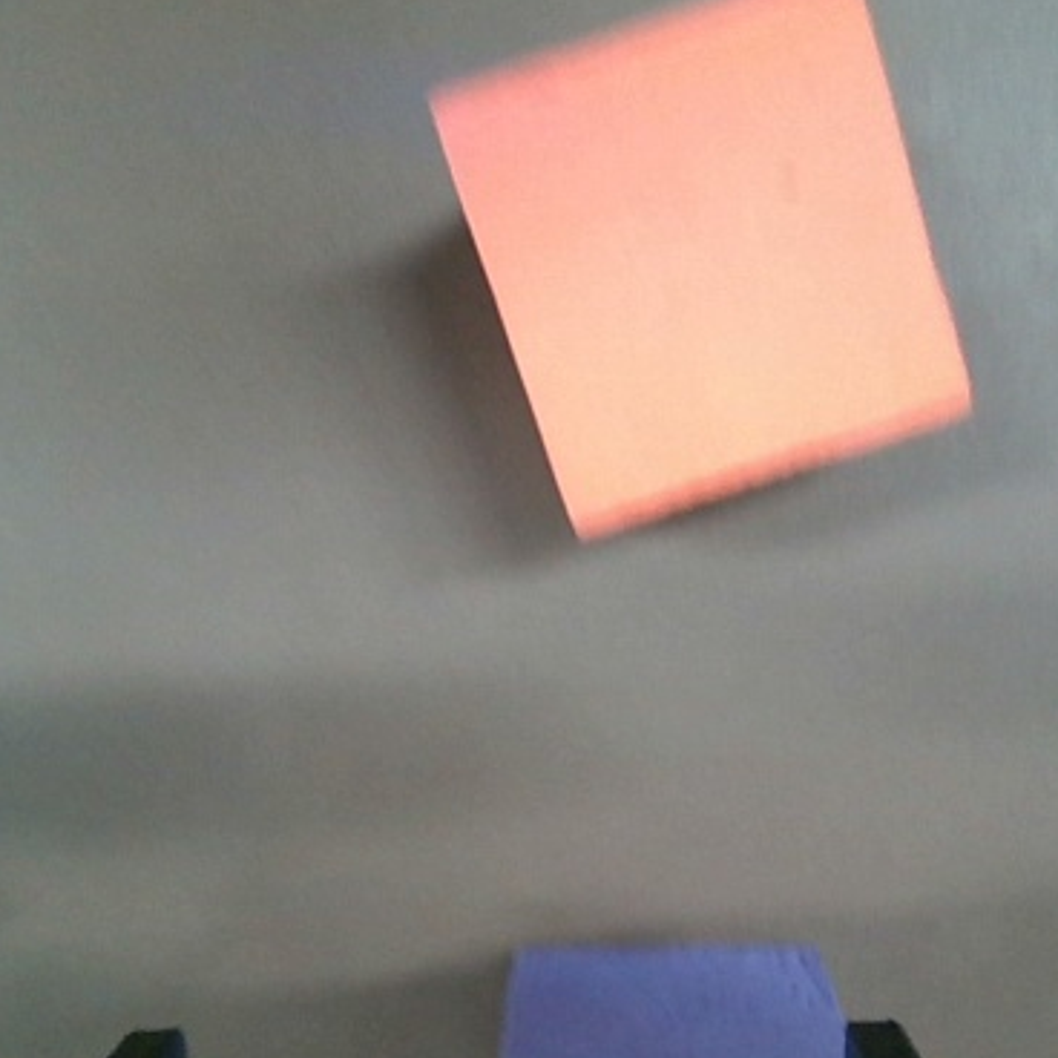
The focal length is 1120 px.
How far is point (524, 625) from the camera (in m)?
0.221
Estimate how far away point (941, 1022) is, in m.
0.233
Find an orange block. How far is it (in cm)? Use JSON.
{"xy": [688, 185], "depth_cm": 15.1}
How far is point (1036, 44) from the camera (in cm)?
20.5
